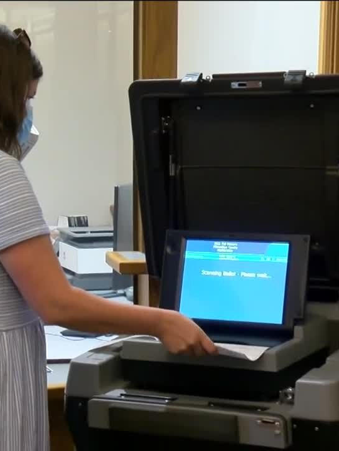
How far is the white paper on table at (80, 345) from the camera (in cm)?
215.0
